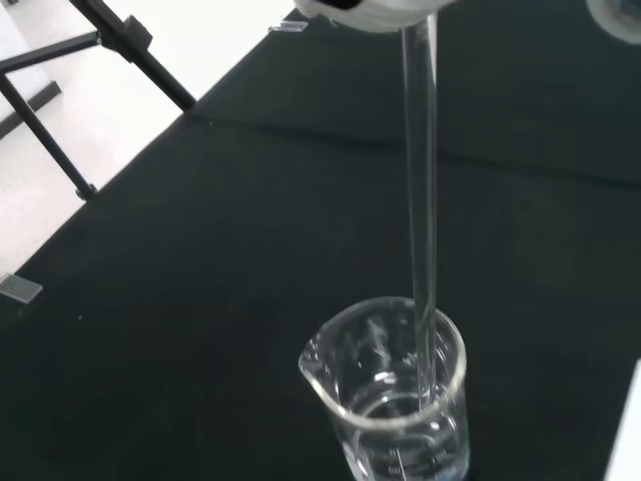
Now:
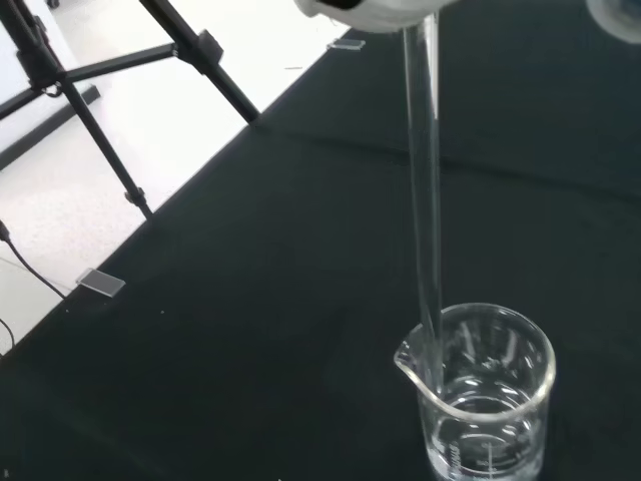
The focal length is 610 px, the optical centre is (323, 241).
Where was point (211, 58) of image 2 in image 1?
[139, 45]
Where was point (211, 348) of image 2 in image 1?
[130, 353]
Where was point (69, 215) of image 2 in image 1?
[30, 216]
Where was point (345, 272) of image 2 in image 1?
[274, 266]
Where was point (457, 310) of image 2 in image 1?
[366, 305]
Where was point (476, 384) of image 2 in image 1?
[394, 382]
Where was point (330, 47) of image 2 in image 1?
[271, 30]
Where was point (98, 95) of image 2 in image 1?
[59, 91]
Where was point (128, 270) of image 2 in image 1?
[46, 273]
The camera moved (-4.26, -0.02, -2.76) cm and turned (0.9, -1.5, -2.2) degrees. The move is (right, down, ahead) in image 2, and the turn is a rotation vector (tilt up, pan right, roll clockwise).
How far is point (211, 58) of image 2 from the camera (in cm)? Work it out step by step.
Same point in image 1: (139, 45)
Lens distortion: small
Corrected for the turn = (139, 45) rotated by (-0.9, 1.5, 2.2) degrees = (165, 50)
Parallax in x = 165 - 211 = -46 px
Pixels from centre = 165 - 323 = -158 px
Depth = (focal length · move right - pixels from centre · move ahead) / parallax = (610 · (-4.26) - (-158) · (-2.76)) / (-46) = (-2598.6 - 436.08) / (-46) = -3034.68 / (-46) = 66.0 cm
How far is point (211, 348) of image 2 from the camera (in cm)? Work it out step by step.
Same point in image 1: (130, 353)
Lens distortion: small
Corrected for the turn = (130, 353) rotated by (-0.9, 1.5, 2.2) degrees = (143, 355)
Parallax in x = 143 - 211 = -68 px
Pixels from centre = 143 - 323 = -180 px
Depth = (focal length · move right - pixels from centre · move ahead) / parallax = (610 · (-4.26) - (-180) · (-2.76)) / (-68) = (-2598.6 - 496.8) / (-68) = -3095.4 / (-68) = 45.5 cm
